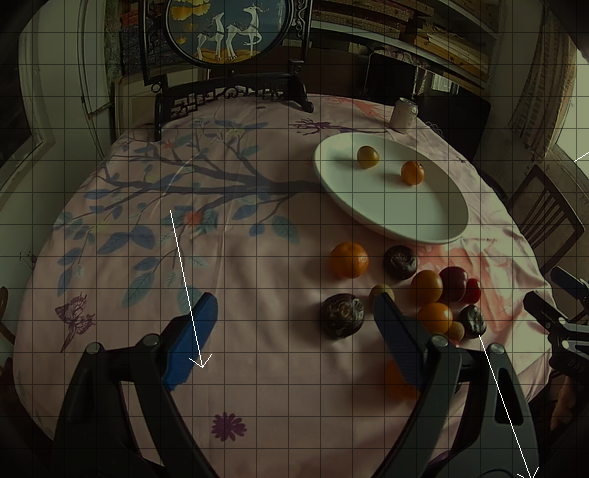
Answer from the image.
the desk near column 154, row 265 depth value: 0.204 m
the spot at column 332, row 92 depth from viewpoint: 1.065 m
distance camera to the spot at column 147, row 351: 0.061 m
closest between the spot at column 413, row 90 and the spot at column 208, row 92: The spot at column 208, row 92
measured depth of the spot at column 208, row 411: 0.124 m
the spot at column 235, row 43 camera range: 0.365 m
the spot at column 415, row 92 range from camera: 2.006 m
